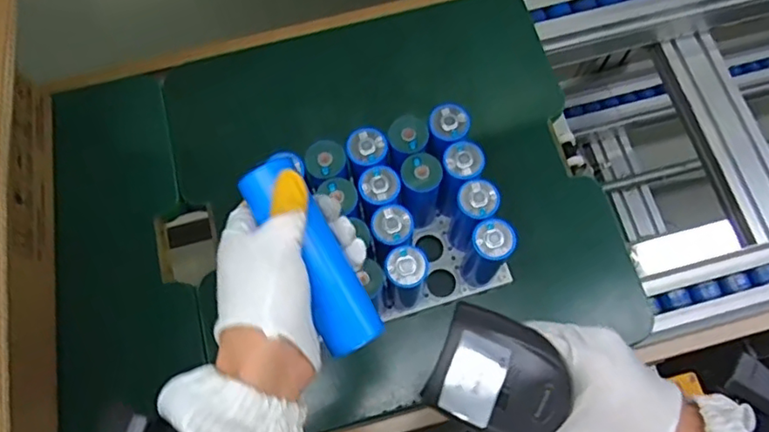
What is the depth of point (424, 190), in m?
0.575
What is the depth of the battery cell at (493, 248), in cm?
57.2
